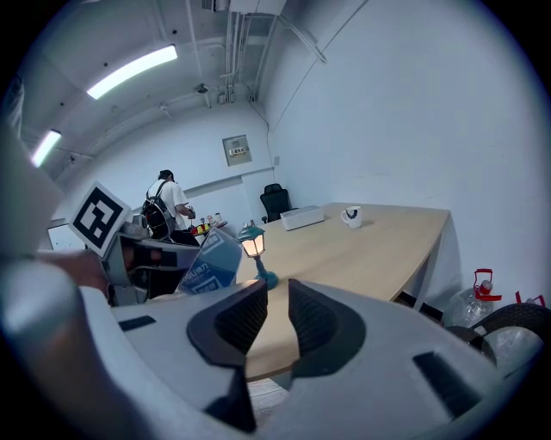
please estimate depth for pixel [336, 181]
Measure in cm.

117.1 cm.

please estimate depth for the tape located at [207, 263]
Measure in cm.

11.6 cm.

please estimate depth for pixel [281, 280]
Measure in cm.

36.5 cm.

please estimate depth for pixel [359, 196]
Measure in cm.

96.3 cm.

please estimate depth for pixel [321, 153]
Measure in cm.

122.6 cm.

